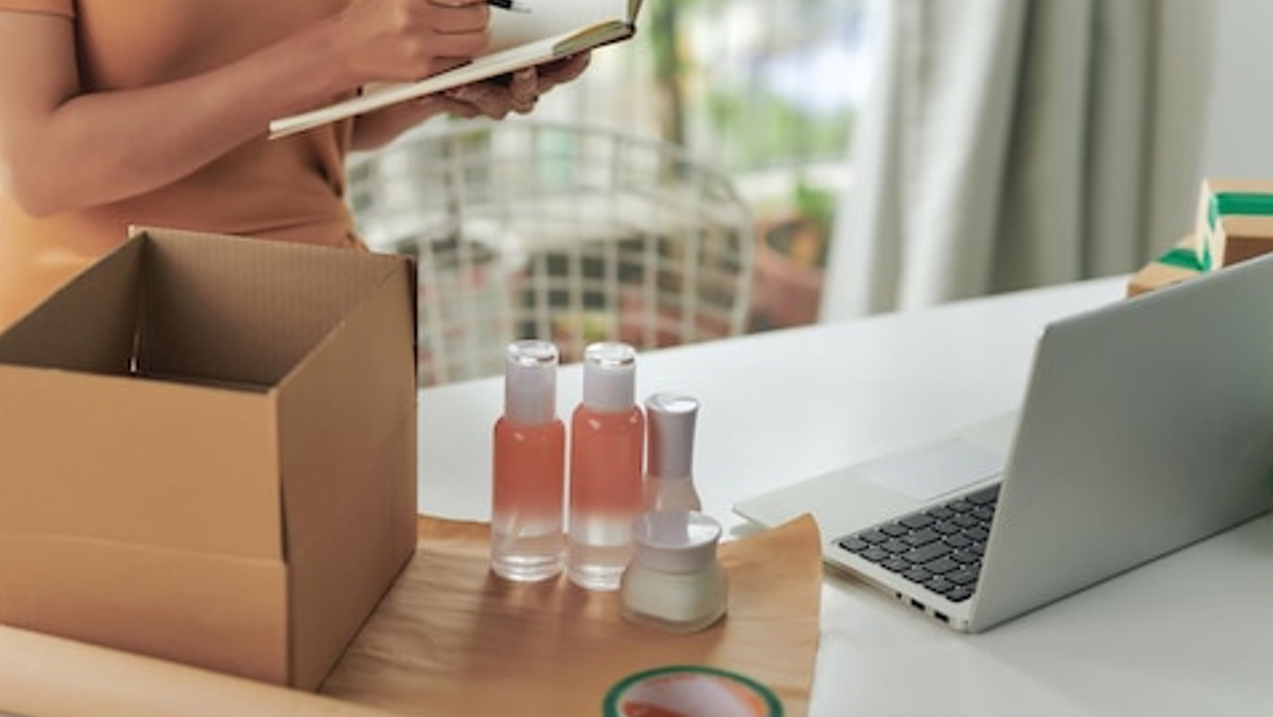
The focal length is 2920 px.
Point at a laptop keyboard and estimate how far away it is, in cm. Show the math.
Location: (932, 544)
Edges: (841, 547), (988, 533)
Size in the image = √((988 − 841)² + (547 − 533)²) = 148 px
Real size ≈ 9.3 cm
Distance from the camera = focal length × real size ÷ size in the image = 2920 × 9.3 ÷ 148 = 183.5 cm
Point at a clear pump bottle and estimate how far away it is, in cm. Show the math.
Location: (605, 469)
Edges: (597, 589), (613, 343)
Size in the image = √((613 − 597)² + (589 − 343)²) = 247 px
Real size ≈ 15.0 cm
Distance from the camera = focal length × real size ÷ size in the image = 2920 × 15.0 ÷ 247 = 177.3 cm
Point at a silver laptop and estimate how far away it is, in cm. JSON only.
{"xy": [1100, 448], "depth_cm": 175.1}
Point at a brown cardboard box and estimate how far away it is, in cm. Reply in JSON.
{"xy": [196, 456], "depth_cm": 157.2}
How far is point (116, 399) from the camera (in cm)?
157.7
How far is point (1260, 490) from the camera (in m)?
1.919
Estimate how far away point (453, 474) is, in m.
1.979
